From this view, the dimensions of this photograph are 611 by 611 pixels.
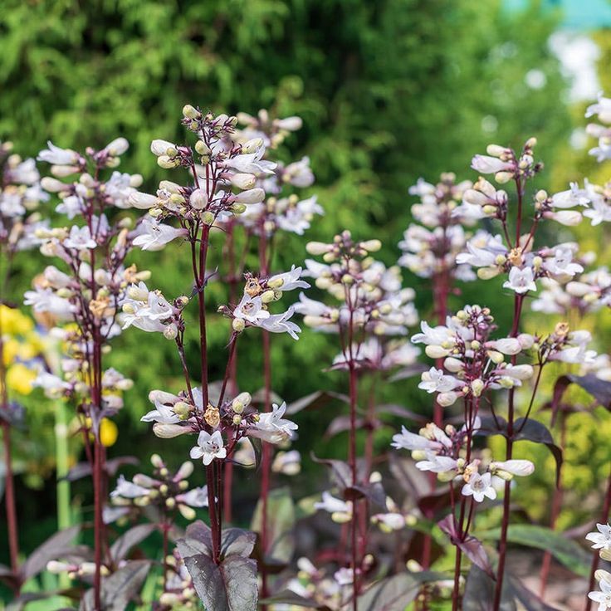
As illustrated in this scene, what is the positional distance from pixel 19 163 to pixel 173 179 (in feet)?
8.06

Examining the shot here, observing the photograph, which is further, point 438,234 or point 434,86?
point 434,86

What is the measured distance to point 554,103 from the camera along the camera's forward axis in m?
14.8

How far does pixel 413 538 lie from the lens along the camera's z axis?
2.45 meters

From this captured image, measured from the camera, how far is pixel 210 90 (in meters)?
5.28

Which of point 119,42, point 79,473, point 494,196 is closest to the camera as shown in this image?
point 494,196

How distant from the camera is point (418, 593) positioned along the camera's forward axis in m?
2.18

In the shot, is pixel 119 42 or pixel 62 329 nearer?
pixel 62 329

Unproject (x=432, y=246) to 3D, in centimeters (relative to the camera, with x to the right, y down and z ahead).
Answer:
(42, -20, 262)

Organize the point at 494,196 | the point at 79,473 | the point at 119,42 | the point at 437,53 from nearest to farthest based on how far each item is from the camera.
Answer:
1. the point at 494,196
2. the point at 79,473
3. the point at 119,42
4. the point at 437,53

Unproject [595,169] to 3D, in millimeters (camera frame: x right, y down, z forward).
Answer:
(2430, -1137, 6672)

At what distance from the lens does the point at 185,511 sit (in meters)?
1.92

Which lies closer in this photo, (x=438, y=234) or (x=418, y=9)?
(x=438, y=234)

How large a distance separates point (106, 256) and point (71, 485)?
395 cm

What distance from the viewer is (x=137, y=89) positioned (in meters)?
5.07

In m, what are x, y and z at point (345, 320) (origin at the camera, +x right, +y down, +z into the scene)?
(0.11, 0.04, 2.23)

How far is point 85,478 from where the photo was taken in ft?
17.9

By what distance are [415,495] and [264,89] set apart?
141 inches

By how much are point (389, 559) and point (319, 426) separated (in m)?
2.01

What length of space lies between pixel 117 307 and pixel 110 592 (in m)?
0.68

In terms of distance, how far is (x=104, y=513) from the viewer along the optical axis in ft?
7.03

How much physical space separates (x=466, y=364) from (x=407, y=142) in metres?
4.96

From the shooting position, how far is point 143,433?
543 centimetres
